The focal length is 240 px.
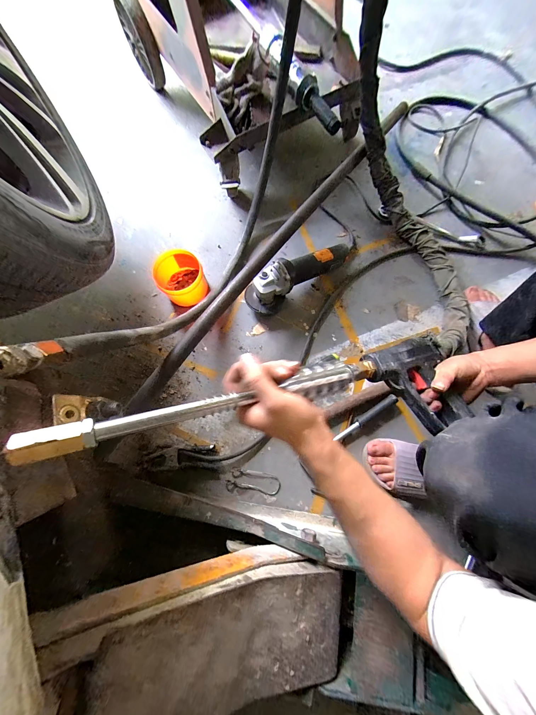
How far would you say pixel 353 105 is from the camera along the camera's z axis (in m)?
0.582

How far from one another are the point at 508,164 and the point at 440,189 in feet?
0.501

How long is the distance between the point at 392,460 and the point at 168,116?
108.8cm

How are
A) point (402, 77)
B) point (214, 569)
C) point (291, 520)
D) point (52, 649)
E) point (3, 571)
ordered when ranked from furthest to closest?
point (402, 77) > point (291, 520) > point (214, 569) > point (52, 649) > point (3, 571)

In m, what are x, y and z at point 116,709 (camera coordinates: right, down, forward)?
(-0.140, 0.325, 0.223)

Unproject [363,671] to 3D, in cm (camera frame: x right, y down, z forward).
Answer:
(12.9, 42.4, 32.6)

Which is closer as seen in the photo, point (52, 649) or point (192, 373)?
point (52, 649)

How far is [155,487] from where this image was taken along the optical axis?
451mm

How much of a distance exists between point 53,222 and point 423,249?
71.7 centimetres

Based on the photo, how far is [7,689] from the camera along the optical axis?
135mm

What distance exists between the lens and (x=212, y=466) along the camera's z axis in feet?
1.666

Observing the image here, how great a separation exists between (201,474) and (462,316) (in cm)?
66.2

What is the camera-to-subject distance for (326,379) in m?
0.300

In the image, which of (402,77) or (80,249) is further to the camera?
(402,77)

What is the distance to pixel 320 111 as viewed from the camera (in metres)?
0.515

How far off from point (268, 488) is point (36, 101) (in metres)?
0.796

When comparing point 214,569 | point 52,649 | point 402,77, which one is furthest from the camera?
point 402,77

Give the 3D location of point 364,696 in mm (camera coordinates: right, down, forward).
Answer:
(127, 444, 317)

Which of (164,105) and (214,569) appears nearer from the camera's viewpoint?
(214,569)

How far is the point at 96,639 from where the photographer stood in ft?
0.764

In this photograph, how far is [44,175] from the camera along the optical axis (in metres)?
0.333

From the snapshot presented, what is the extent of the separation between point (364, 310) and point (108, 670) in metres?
0.673

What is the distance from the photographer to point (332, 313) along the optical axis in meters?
0.602
